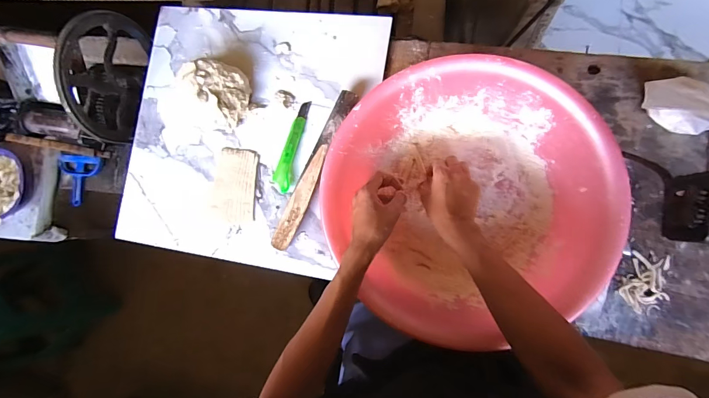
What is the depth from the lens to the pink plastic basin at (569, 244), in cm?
56.1
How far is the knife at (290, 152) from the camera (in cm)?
66.0
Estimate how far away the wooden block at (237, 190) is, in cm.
67.8
